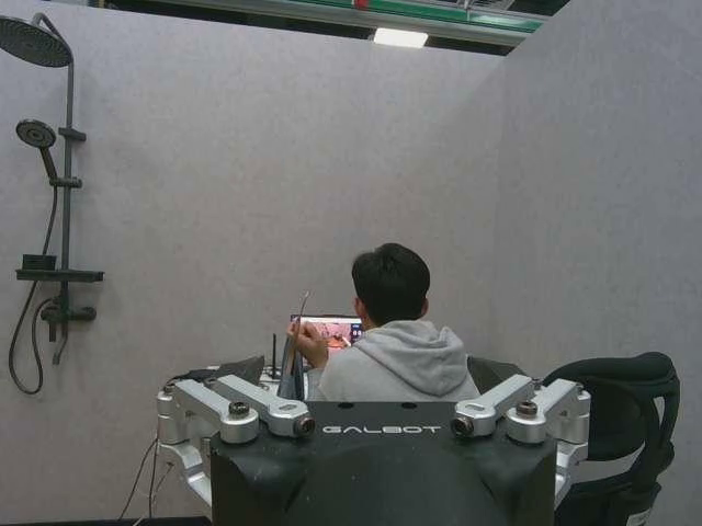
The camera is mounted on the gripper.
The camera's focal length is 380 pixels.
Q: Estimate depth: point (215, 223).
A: ~1.68m
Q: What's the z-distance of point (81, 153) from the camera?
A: ~1.59m
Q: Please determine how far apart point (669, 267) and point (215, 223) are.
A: ~1.58m
